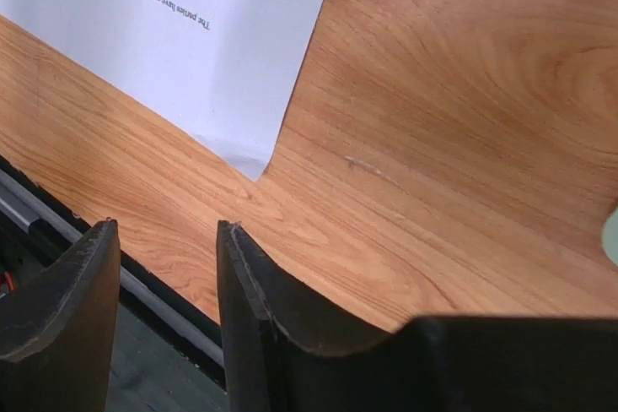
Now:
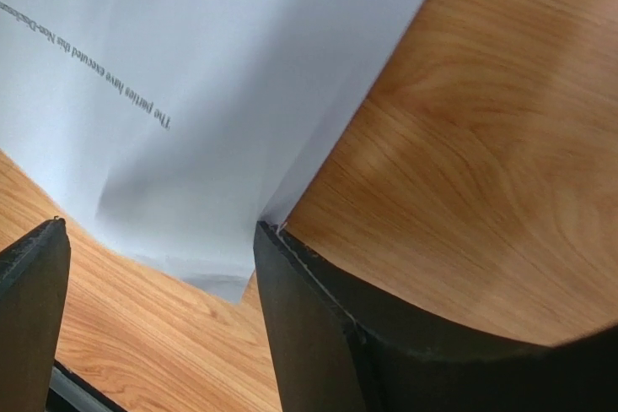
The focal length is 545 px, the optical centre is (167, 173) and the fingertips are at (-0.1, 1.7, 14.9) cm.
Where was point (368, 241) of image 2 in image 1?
[351, 108]
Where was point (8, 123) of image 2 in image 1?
[99, 49]
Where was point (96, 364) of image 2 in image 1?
[167, 261]
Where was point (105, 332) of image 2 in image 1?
[173, 228]
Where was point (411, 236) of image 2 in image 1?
[381, 99]
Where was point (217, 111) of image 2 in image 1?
[237, 15]
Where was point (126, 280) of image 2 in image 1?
[185, 177]
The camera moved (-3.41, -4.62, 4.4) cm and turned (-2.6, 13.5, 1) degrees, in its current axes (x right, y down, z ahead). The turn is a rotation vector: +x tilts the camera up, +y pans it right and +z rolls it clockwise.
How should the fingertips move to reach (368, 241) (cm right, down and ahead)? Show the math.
Match in image 1: (351, 108)
Lens distortion: small
Corrected for the turn = (351, 108) rotated by (2.6, -13.5, -1) degrees = (216, 84)
Shift in y = 84 − 241 = -157 px
Pixels from centre = 84 − 173 = -89 px
Depth = (focal length × move down − pixels from centre × move ahead) ÷ shift = (545 × (-4.62) − (-89) × 4.4) ÷ (-157) = (-2517.9 − (-391.6)) ÷ (-157) = -2126.3 ÷ (-157) = 13.5 cm
Right of the camera = (x − centre x) × depth ÷ focal length = (368 − 167) × 13.5 ÷ 545 = 5.0 cm
Down from the camera = (y − centre y) × depth ÷ focal length = (241 − 173) × 13.5 ÷ 545 = 1.7 cm
Offset = (right, down, depth) − fingertips = (5.0, 1.7, 13.5) − (-0.1, 1.7, 14.9) = (5.1, 0.0, -1.4) cm
Between the fingers? no
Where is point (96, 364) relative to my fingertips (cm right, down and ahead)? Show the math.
Match in image 1: (167, 261)
Lens distortion: small
Corrected for the turn = (167, 261) rotated by (2.6, -13.5, -1) degrees = (38, 239)
Shift in y = 239 − 364 = -125 px
Pixels from centre = 239 − 173 = 66 px
Depth = (focal length × move down − pixels from centre × move ahead) ÷ shift = (545 × (-4.62) − 66 × 4.4) ÷ (-125) = (-2517.9 − 290.4) ÷ (-125) = -2808.3 ÷ (-125) = 22.5 cm
Right of the camera = (x − centre x) × depth ÷ focal length = (96 − 167) × 22.5 ÷ 545 = -2.9 cm
Down from the camera = (y − centre y) × depth ÷ focal length = (364 − 173) × 22.5 ÷ 545 = 7.9 cm
Offset = (right, down, depth) − fingertips = (-2.9, 7.9, 22.5) − (-0.1, 1.7, 14.9) = (-2.8, 6.2, 7.6) cm
Between the fingers? no
